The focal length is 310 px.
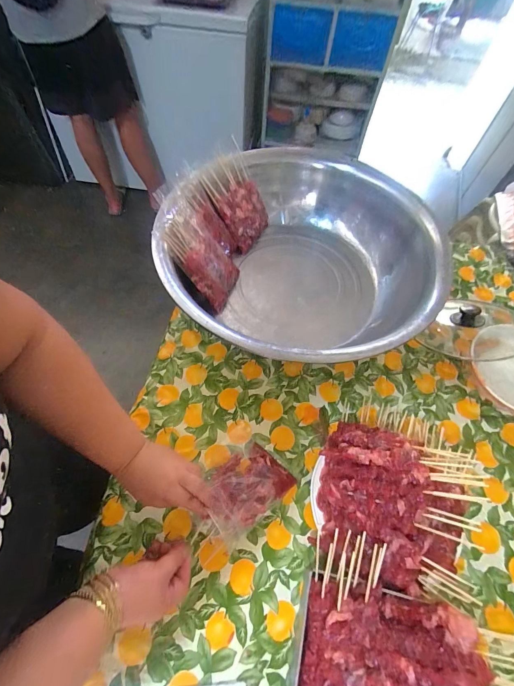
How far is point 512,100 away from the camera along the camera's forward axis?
6.126 feet

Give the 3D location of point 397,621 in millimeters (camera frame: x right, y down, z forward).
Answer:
(192, 388, 421)

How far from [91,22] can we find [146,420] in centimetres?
138.3

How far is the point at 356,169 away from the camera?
31.73 inches

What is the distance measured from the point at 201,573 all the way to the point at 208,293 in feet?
1.749

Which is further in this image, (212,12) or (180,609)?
(212,12)

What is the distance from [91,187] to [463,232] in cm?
203.4

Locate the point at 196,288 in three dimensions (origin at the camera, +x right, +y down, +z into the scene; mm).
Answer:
(-141, -119, 702)

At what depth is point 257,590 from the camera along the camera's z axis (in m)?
0.460

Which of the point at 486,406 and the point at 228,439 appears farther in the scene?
the point at 486,406

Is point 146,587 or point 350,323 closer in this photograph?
point 146,587

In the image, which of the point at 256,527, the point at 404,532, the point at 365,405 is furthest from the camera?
the point at 365,405

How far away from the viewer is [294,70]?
64.47 inches

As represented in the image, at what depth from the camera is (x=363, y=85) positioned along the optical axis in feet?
5.719

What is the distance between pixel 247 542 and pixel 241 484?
9.1cm

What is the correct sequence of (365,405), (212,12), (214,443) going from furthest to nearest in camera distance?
(212,12) → (365,405) → (214,443)

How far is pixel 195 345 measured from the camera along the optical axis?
2.222 ft

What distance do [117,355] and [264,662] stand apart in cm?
126.4

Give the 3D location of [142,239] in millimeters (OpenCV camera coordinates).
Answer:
(-627, -546, 1676)

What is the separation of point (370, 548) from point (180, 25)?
1910 mm

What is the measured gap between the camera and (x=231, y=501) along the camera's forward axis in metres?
0.498

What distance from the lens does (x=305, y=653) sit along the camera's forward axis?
0.395 metres

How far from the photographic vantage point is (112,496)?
0.510 metres
